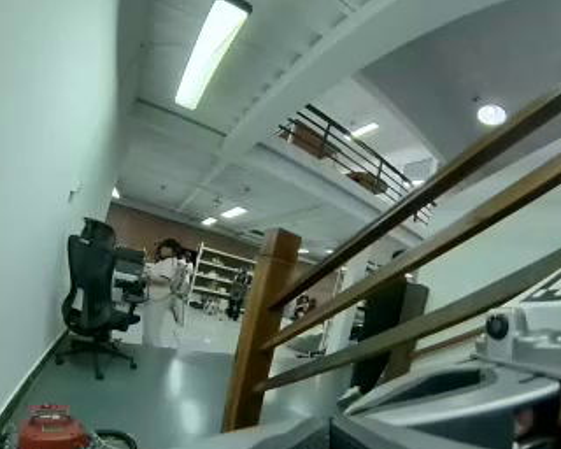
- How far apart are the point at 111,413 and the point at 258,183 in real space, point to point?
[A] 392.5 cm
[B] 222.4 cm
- A
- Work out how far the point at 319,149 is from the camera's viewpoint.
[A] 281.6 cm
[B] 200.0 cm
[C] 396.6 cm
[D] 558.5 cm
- C
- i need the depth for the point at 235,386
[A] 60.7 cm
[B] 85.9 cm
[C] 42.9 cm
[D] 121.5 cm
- D
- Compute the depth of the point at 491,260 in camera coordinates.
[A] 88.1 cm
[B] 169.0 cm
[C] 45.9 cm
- B
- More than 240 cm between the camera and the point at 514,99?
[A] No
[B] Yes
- B
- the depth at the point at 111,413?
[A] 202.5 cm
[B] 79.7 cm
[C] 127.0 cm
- C
